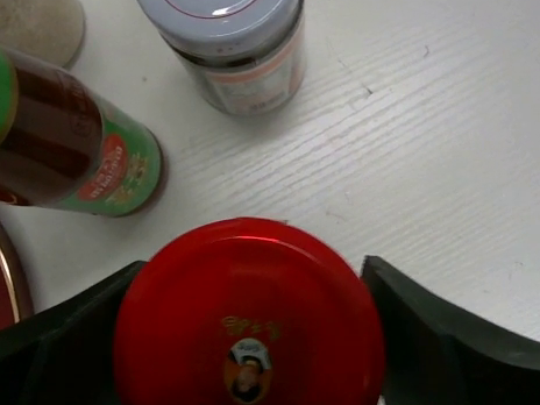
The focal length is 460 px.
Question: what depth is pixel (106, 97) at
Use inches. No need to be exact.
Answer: 10in

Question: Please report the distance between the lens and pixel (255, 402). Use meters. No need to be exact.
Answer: 0.09m

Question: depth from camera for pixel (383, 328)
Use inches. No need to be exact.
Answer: 4in

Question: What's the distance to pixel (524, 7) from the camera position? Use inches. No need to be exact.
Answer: 10in

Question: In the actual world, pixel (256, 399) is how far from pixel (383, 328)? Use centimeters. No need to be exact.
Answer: 4cm

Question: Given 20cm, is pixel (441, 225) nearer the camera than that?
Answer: No

